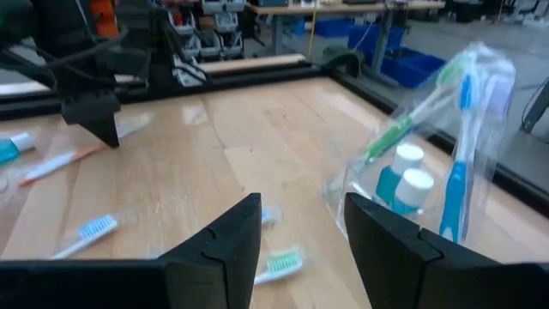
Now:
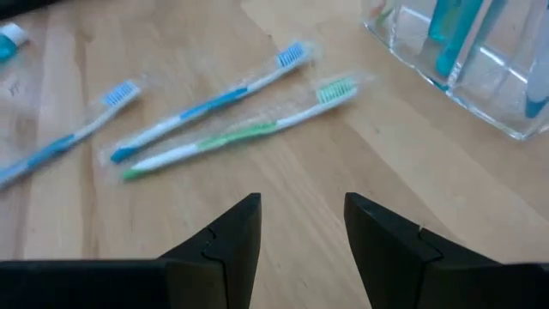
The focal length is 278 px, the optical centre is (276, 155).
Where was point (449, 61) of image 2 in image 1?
hidden
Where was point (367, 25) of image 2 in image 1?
[322, 192]
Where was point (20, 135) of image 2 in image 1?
out of view
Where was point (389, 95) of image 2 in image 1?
[329, 271]
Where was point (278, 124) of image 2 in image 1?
hidden
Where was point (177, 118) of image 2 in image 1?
hidden
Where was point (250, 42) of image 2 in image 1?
[225, 191]
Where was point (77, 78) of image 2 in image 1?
[63, 196]
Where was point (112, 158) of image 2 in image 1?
hidden
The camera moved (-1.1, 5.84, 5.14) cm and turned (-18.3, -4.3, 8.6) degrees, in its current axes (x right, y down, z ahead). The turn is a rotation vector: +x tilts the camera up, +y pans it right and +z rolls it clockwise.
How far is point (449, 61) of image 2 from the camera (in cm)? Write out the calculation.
Same point in image 1: hidden, so can't triangulate
Depth by eye ≈ 20.8 cm
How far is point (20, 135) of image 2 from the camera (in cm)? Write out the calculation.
Same point in image 1: out of view, so can't triangulate
Depth by eye ≈ 24.8 cm
